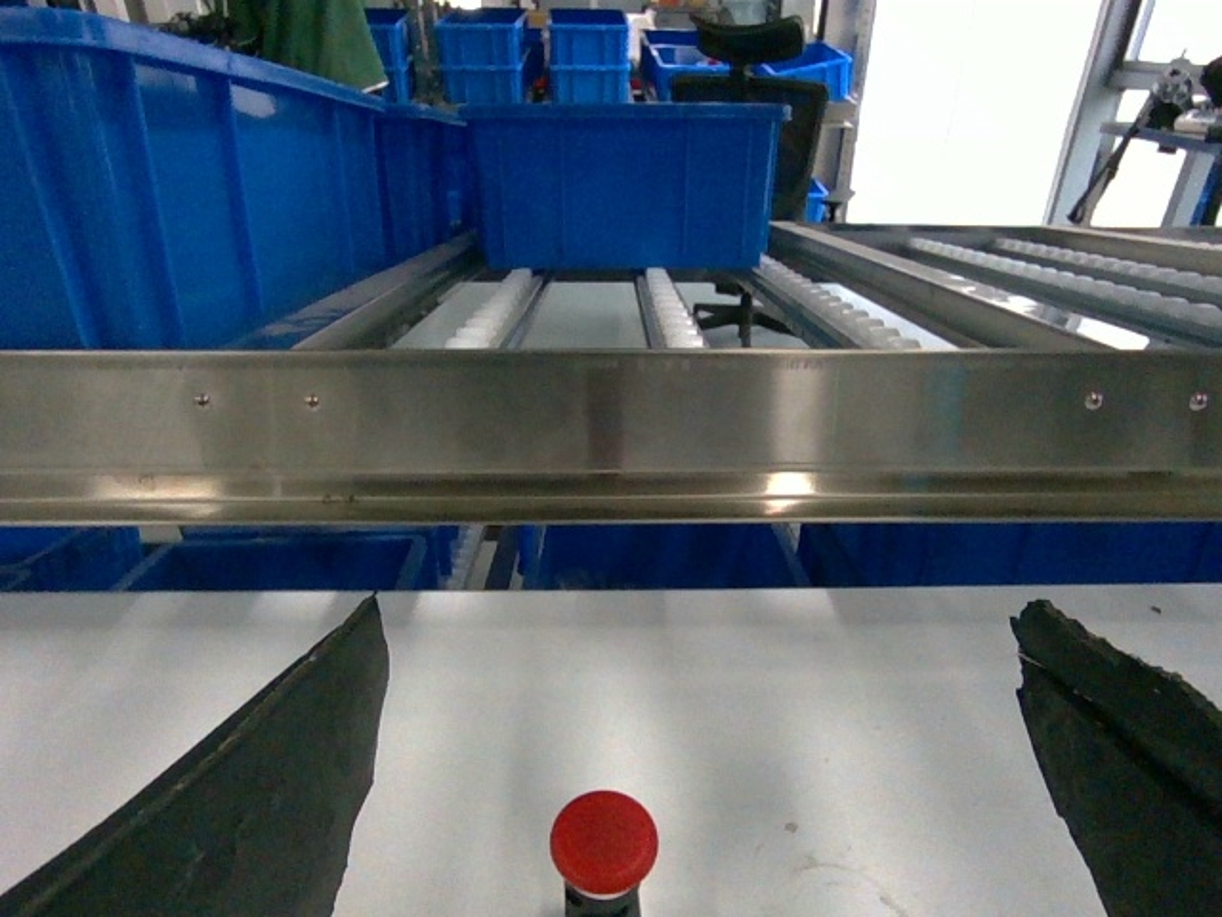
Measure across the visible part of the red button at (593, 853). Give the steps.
Real span ≈ 3.7 cm
Edge pixels: (550, 853), (657, 853)
Span in pixels = 657 - 550 = 107 px
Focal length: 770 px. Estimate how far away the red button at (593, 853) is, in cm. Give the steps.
Distance from the camera = focal length * real span / span in pixels = 770 * 3.7 / 107 = 26.6 cm
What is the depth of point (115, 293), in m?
0.381
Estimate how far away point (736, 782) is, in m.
0.372
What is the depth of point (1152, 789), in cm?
7.8
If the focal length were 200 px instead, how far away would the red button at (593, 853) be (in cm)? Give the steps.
Distance from the camera = focal length * real span / span in pixels = 200 * 3.7 / 107 = 6.9 cm
